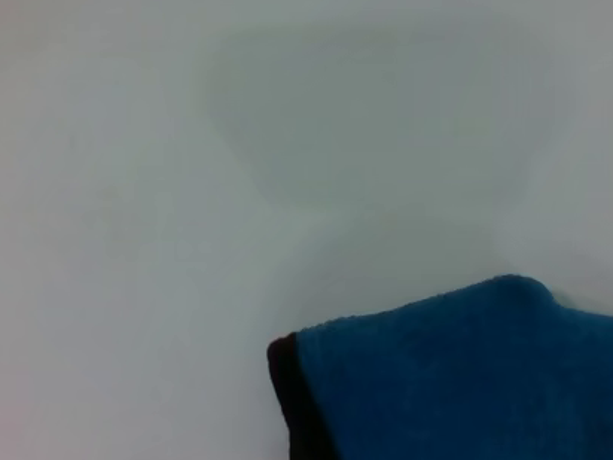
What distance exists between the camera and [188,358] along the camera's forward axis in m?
0.24

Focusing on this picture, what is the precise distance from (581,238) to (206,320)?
10.2 cm

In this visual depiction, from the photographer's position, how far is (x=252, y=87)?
0.890 ft

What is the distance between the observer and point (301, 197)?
0.834 ft

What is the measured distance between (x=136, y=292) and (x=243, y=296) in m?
0.03

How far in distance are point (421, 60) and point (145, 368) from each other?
4.67 inches

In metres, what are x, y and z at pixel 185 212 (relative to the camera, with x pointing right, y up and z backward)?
(-0.035, 0.005, -0.258)

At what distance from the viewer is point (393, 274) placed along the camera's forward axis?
0.24 meters

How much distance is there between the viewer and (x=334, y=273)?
9.59 inches

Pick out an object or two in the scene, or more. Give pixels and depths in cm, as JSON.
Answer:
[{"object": "bare table", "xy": [124, 204], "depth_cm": 26.2}]

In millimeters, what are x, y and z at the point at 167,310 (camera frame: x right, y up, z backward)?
(-38, -22, -247)

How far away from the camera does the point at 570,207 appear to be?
240 mm

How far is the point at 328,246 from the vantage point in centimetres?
24.7

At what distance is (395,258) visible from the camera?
9.54 inches

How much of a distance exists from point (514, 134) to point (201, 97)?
9.4 centimetres
